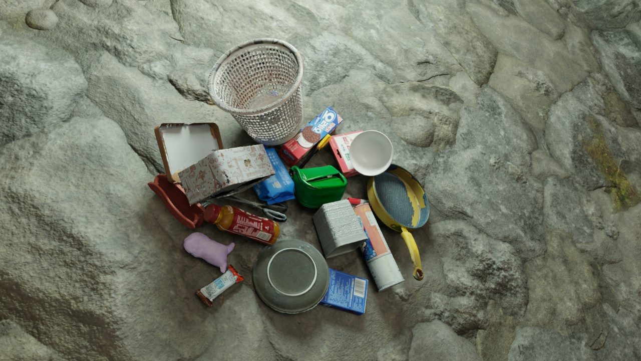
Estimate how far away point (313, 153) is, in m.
1.21
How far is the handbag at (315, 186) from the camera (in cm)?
116.2
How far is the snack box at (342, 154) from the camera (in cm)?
127.0
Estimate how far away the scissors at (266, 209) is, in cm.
108.7
